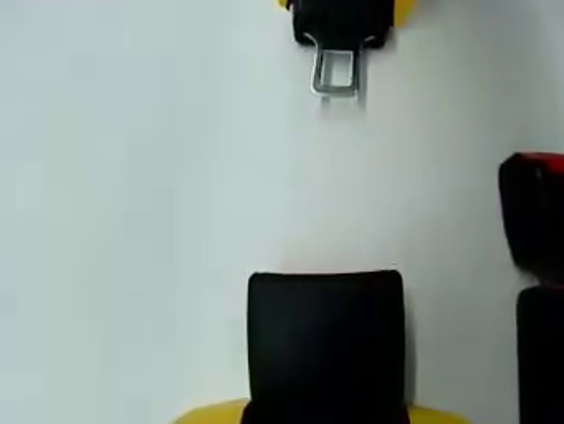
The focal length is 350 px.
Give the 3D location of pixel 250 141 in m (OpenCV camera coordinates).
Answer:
(-0.015, -0.032, 0.158)

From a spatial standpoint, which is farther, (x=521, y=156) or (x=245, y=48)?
(x=245, y=48)

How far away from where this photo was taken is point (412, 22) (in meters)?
0.170

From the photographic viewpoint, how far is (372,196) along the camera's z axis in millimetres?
140

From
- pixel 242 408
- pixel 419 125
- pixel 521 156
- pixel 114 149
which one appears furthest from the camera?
pixel 114 149

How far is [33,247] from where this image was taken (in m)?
0.164

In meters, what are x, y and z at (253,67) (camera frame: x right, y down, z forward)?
(-0.016, -0.076, 0.173)

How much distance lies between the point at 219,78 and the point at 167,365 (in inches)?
5.54

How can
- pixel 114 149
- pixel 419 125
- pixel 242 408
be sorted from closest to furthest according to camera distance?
pixel 242 408 → pixel 419 125 → pixel 114 149

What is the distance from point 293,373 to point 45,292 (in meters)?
0.144

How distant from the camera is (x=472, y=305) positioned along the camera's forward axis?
11.9 cm

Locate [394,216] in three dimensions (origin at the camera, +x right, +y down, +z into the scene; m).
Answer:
(0.045, 0.001, 0.136)

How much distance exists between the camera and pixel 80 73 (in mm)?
203

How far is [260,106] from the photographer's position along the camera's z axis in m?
0.164

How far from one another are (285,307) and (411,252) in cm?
5.8

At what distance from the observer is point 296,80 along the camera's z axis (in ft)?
0.544

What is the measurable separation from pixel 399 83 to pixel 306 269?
0.100 metres

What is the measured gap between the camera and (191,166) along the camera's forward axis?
0.523 ft

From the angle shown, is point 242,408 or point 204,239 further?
point 204,239

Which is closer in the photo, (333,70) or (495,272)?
(495,272)

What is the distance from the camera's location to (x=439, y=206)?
0.134m

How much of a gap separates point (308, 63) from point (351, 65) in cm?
2.2

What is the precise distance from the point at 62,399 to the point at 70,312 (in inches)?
1.84
